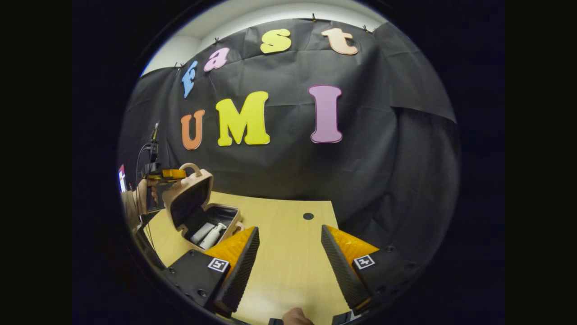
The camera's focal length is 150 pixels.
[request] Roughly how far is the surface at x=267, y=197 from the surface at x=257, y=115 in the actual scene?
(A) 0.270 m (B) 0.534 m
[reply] B
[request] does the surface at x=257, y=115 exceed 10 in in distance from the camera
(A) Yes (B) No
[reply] A
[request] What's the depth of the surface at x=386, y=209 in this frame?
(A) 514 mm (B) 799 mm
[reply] B
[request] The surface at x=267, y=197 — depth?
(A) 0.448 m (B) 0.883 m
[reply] B
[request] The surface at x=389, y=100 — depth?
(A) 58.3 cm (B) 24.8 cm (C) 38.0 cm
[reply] A
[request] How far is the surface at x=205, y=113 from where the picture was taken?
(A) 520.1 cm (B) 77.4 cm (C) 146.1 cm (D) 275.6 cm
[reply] B
